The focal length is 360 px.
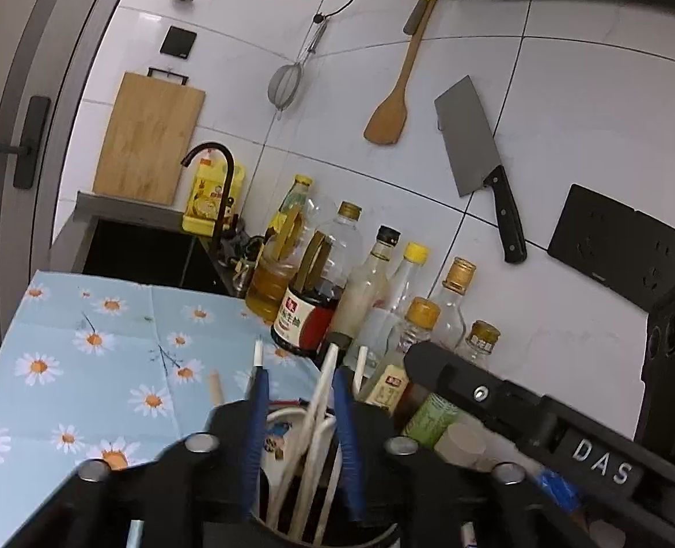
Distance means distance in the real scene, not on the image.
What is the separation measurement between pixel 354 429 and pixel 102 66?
3.610 feet

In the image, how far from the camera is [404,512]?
0.06 meters

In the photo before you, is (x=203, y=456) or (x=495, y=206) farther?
(x=495, y=206)

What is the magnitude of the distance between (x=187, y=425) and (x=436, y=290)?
35.9 cm

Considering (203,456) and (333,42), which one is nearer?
(203,456)

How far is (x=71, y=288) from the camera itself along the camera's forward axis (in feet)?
1.51

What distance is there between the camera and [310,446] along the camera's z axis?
0.19 m

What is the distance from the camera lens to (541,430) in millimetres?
88

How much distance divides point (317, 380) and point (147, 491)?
484mm

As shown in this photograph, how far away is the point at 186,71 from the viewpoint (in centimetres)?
84.7

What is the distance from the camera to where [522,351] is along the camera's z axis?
1.210 feet

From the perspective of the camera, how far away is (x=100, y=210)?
0.84 metres

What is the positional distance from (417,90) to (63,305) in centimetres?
68.1

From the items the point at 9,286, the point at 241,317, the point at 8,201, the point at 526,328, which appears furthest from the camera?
the point at 9,286

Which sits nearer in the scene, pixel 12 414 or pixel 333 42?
pixel 12 414

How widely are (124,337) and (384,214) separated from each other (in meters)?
0.45

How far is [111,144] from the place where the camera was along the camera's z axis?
0.81 meters

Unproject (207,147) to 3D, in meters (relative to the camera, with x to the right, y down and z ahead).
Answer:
(-0.320, -0.322, 0.808)

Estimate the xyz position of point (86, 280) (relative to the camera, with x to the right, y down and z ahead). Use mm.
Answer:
(-436, 6, 509)

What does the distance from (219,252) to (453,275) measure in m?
0.69

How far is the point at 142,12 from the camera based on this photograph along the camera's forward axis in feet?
2.27

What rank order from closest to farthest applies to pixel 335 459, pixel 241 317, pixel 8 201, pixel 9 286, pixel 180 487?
pixel 180 487, pixel 335 459, pixel 241 317, pixel 8 201, pixel 9 286

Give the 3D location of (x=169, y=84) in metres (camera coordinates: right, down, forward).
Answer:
(-0.464, -0.550, 0.827)
